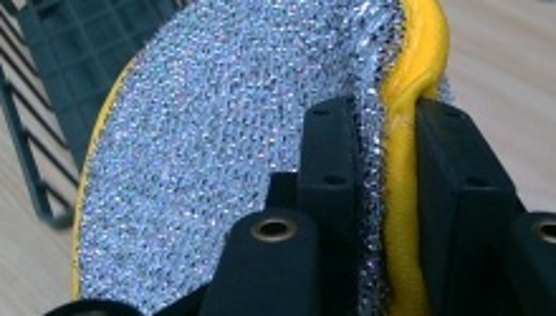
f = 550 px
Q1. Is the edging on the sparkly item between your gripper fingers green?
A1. No, it's yellow.

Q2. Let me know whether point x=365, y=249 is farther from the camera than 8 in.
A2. no

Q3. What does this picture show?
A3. It shows a black gripper holding a glittery silver pad with a yellow border, with a dark slatted rack or basket behind it on a pale surface.

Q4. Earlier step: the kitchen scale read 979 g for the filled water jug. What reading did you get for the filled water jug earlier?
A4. The filled water jug read 979 g.

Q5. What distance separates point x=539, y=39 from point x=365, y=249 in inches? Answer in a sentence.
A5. The distance is about 11.8 in.

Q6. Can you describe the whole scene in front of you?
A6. My black gripper fingers are closed around the edge of a sparkly silver scrubbing pad with yellow trim. Behind it, at the upper left, is a dark green rack or basket with slatted sides. The surface underneath is pale and looks like light wood.

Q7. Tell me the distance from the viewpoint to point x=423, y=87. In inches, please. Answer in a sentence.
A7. I'd say 3.8 in.

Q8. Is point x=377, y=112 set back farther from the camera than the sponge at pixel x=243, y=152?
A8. no

